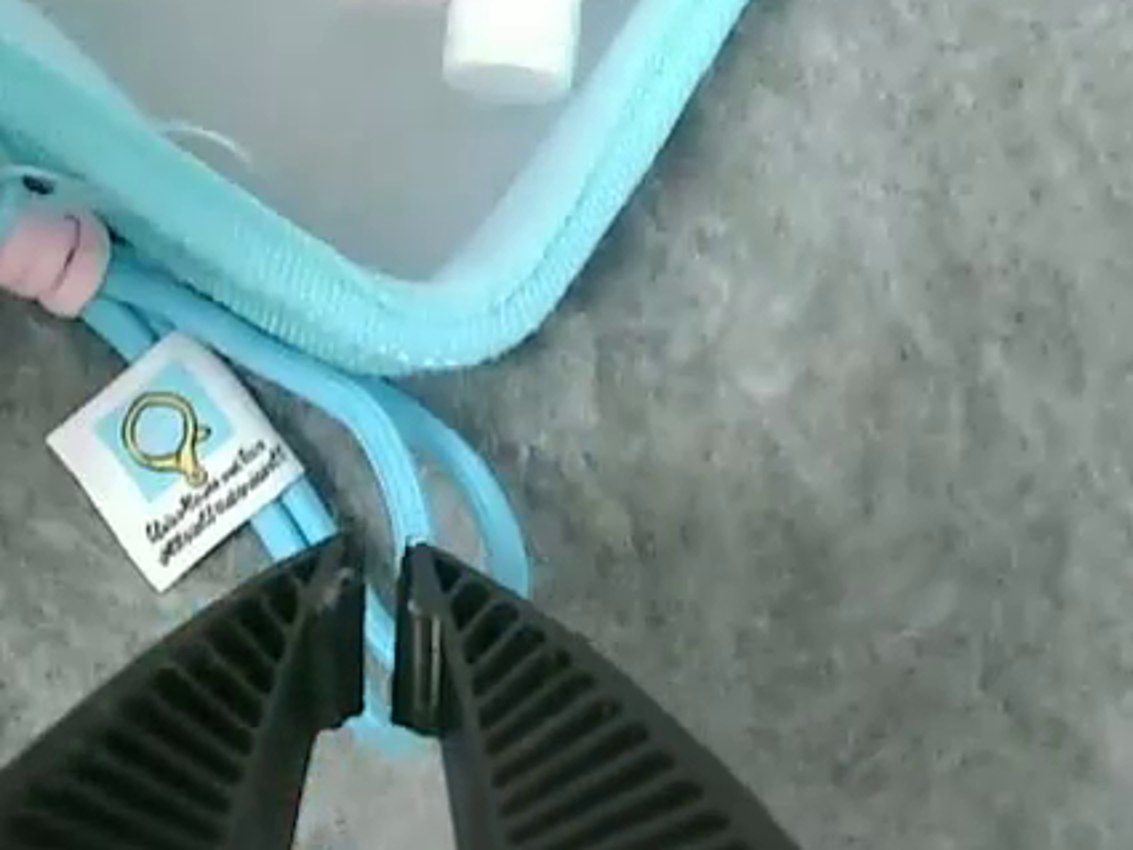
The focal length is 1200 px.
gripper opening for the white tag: 1.1 in
